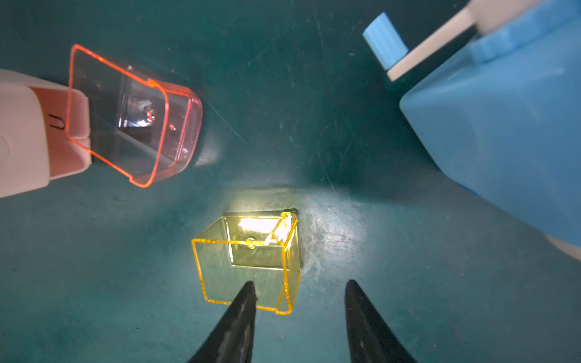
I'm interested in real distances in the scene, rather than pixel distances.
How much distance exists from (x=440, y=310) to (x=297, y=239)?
0.110 metres

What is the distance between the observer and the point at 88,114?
144 mm

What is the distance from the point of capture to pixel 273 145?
0.133 meters

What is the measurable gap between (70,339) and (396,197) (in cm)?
35.4

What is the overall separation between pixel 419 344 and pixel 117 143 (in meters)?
0.263

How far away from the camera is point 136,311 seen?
19.2 centimetres

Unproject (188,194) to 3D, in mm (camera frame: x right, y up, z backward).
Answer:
(-80, -12, -152)

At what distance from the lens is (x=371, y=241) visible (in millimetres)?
138

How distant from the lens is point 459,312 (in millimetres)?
141

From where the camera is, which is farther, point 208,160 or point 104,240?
point 104,240

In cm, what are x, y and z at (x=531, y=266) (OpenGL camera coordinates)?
(14.6, -5.2, -12.6)

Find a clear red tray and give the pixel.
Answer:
(131, 116)

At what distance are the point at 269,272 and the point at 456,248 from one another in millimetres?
127

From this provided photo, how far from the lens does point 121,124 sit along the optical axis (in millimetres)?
145

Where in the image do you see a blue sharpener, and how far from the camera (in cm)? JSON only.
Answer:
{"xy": [503, 125], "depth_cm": 5.7}

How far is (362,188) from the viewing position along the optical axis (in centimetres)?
13.1

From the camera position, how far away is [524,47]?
0.166ft

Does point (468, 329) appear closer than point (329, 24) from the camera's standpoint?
No

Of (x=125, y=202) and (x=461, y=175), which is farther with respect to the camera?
(x=125, y=202)
